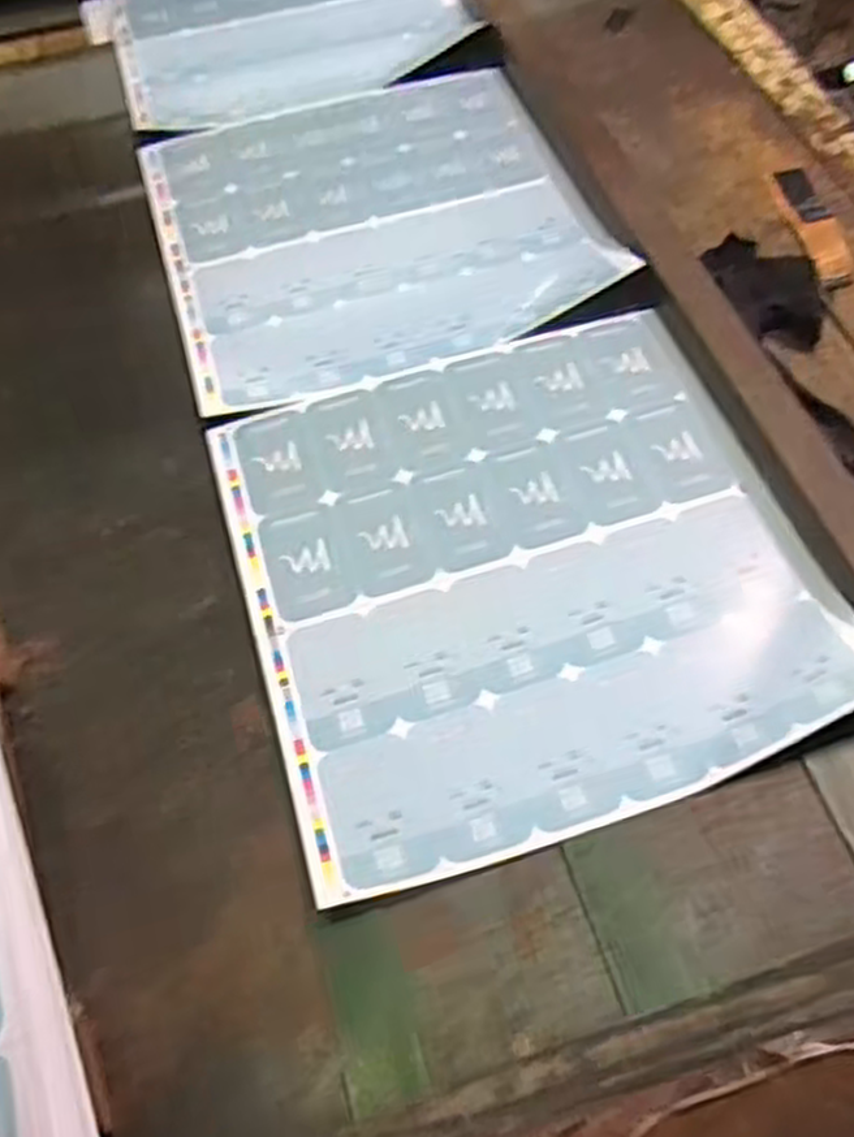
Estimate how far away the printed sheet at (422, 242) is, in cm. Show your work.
Opposite edges: (188, 368), (642, 261)
Actual span ≈ 40.9 cm
Apparent span = sqrt((642 - 188)^2 + (368 - 261)^2) = 466 px
Focal length ≈ 1020 px
Depth = focal length * actual span / apparent span = 1020 * 40.9 / 466 = 89.5 cm
